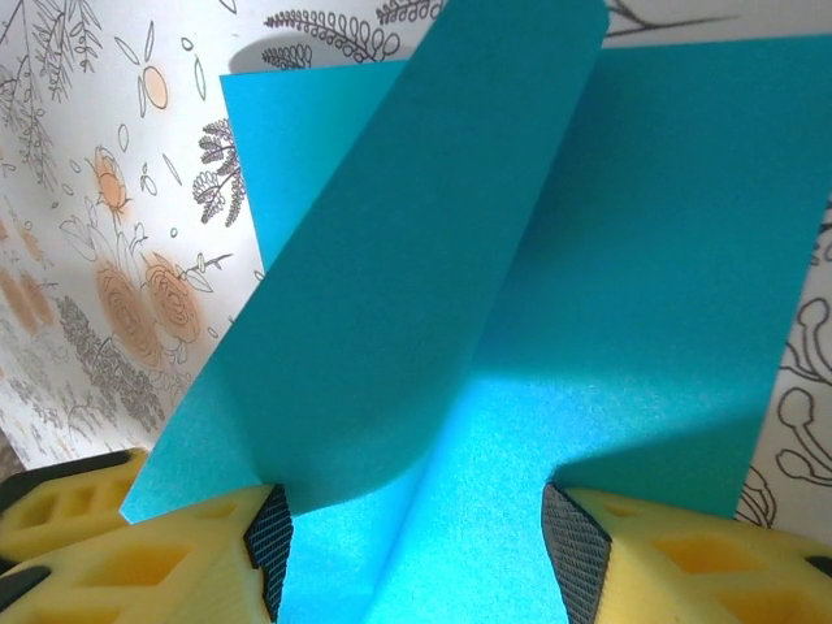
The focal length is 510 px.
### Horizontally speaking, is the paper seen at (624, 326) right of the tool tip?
Yep.

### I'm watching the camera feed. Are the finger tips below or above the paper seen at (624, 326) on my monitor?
Below.

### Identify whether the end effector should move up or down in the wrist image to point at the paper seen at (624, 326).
Up.

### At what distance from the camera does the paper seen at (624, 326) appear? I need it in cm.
About 6.9 cm.

